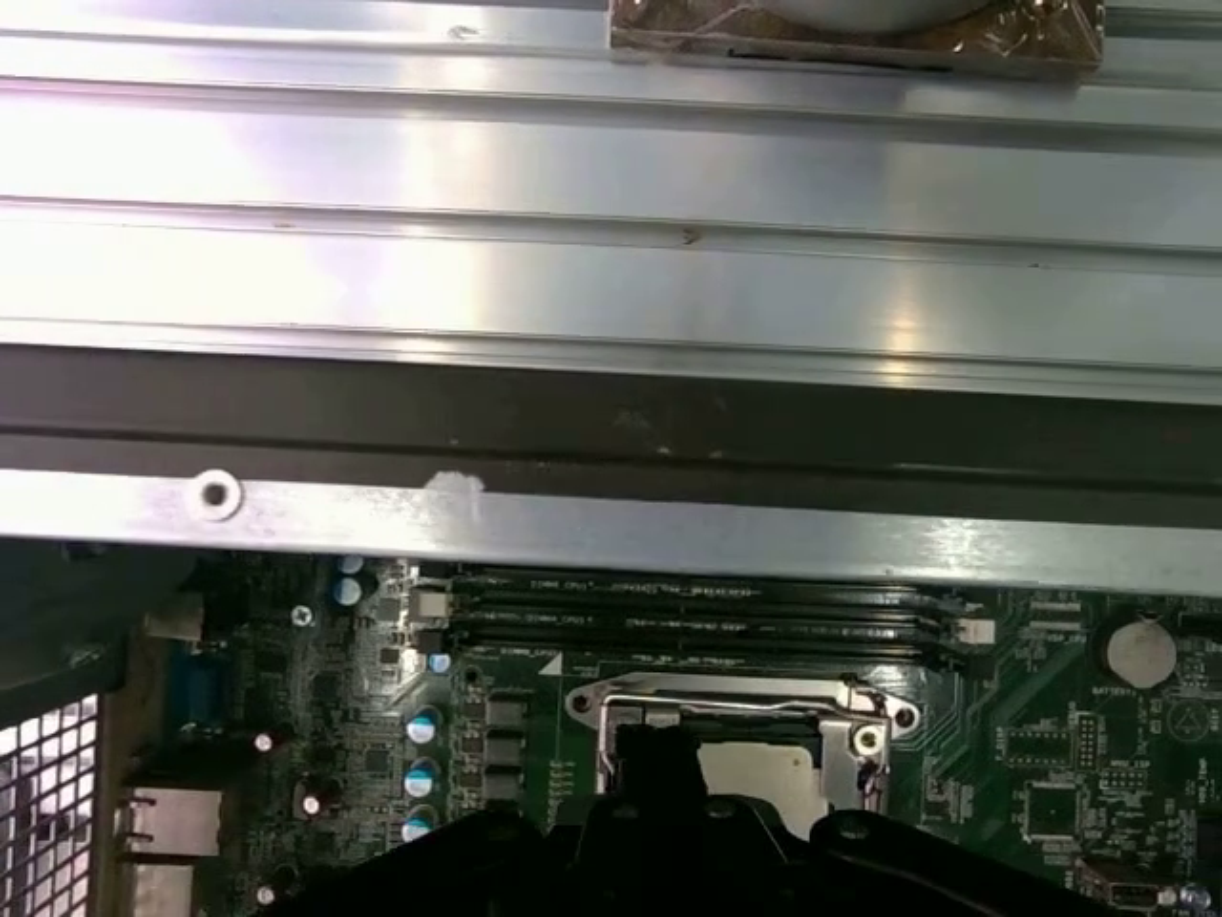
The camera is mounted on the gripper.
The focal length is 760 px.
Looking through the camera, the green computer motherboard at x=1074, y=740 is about 22.0 centimetres away.
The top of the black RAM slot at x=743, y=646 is 4.1 centimetres above the tabletop.
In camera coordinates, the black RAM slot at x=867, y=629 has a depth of 21.8 centimetres.
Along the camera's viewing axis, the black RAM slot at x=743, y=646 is 21.8 centimetres out.
